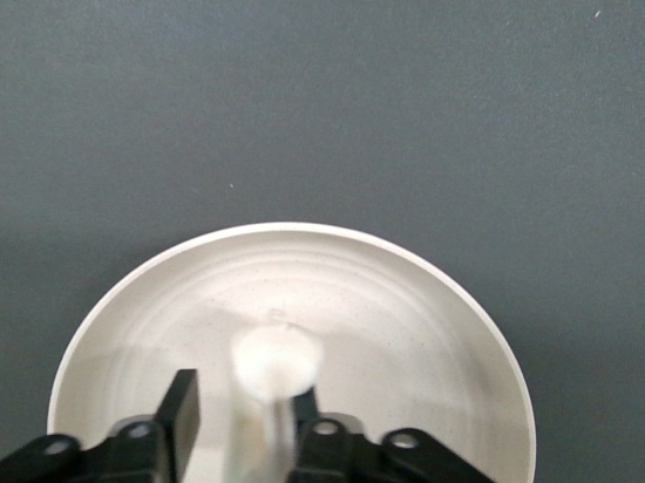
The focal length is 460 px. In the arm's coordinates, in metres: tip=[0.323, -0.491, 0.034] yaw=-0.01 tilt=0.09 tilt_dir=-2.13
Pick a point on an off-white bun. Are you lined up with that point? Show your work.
Off-white bun: pixel (276, 361)
Spot straight below the gripper: (245, 414)
Gap right in the picture ≈ 0.012 m
Gap up in the picture ≈ 0.020 m
Picture right, in the arm's axes = (cos(yaw), sin(yaw)) = (cos(-0.01), sin(-0.01)) = (1.000, -0.010)
Picture up, in the arm's axes = (-sin(yaw), cos(yaw)) = (0.010, 1.000)
Move = gap right × picture right + gap up × picture up = 0.012 × (1.000, -0.010) + 0.020 × (0.010, 1.000) = (0.012, 0.020) m
Target = tip + move = (0.323, -0.491) + (0.012, 0.020) = (0.335, -0.471) m
Length of the move = √(0.012² + 0.020²) = 0.023 m
Lined up (within 0.02 m)? 0.023 ≥ 0.02, so no
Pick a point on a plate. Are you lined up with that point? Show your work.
Plate: pixel (364, 285)
Spot straight below the gripper: (245, 414)
Gap right in the picture ≈ 0.047 m
Gap up in the picture ≈ 0.041 m
Picture right, in the arm's axes = (cos(yaw), sin(yaw)) = (cos(-0.01), sin(-0.01)) = (1.000, -0.010)
Picture up, in the arm's axes = (-sin(yaw), cos(yaw)) = (0.010, 1.000)
Move = gap right × picture right + gap up × picture up = 0.047 × (1.000, -0.010) + 0.041 × (0.010, 1.000) = (0.047, 0.041) m
Target = tip + move = (0.323, -0.491) + (0.047, 0.041) = (0.370, -0.450) m
Length of the move = √(0.047² + 0.041²) = 0.062 m
Lined up (within 0.02 m)? 0.062 ≥ 0.02, so no
